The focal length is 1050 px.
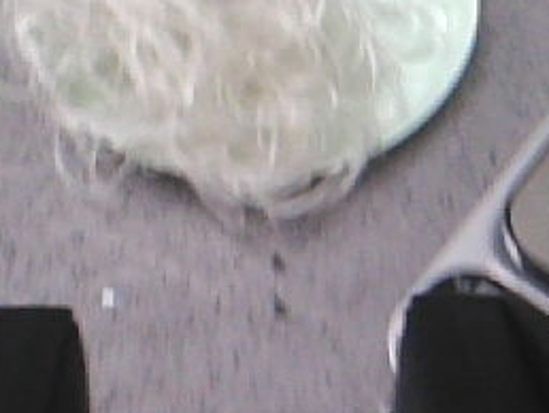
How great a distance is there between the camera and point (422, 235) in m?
0.393

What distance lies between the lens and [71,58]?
0.359 m

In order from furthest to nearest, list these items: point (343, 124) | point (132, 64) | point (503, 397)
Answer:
point (343, 124) → point (132, 64) → point (503, 397)

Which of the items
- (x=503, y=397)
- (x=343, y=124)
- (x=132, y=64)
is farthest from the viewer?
(x=343, y=124)

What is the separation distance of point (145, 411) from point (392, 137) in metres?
0.130

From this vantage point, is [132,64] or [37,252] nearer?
[132,64]

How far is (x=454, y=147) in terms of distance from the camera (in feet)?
1.340

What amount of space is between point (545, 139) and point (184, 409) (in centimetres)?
15.6

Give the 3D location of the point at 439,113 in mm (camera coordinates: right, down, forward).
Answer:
(65, -37, 415)

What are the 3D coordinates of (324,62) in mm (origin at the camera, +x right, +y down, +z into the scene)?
(18, -50, 365)

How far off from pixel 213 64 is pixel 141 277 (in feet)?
0.279

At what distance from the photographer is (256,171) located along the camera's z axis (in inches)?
14.15

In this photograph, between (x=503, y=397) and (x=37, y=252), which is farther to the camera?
(x=37, y=252)

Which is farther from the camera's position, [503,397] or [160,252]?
[160,252]

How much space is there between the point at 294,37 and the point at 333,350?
0.358 ft

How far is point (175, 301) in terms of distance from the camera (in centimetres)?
37.6

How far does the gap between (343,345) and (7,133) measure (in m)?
0.151

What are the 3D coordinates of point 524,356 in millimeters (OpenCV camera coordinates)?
(24, 14, 104)

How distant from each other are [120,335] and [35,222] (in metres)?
0.054

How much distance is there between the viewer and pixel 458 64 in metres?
0.400

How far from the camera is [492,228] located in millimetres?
371

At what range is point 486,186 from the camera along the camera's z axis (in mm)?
402

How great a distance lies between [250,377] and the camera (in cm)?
36.6
